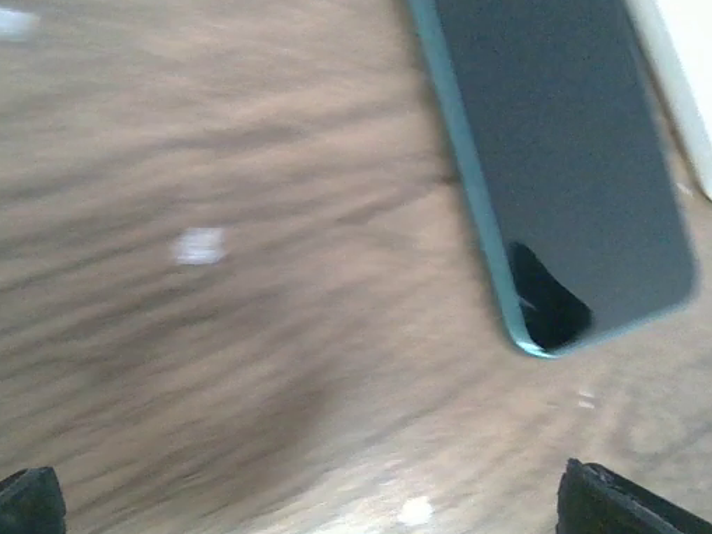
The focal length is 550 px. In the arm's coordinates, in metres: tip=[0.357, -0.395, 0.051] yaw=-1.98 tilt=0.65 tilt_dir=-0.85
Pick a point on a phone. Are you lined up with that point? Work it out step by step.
Phone: pixel (529, 42)
Going straight down, the gripper lands at: (262, 468)
Gap right in the picture: about 0.076 m
Gap up in the picture: about 0.117 m
Picture right, in the arm's axes = (cos(yaw), sin(yaw)) = (cos(-1.98), sin(-1.98)) = (-0.398, -0.917)
Picture up, in the arm's axes = (-sin(yaw), cos(yaw)) = (0.917, -0.398)
Move = gap right * picture right + gap up * picture up = 0.076 * (-0.398, -0.917) + 0.117 * (0.917, -0.398) = (0.077, -0.116) m
Target = tip + move = (0.357, -0.395) + (0.077, -0.116) = (0.434, -0.511) m
Length of the move = sqrt(0.077^2 + (-0.116)^2) = 0.139 m
Lined up (within 0.02 m)? 0.139 >= 0.02, so no
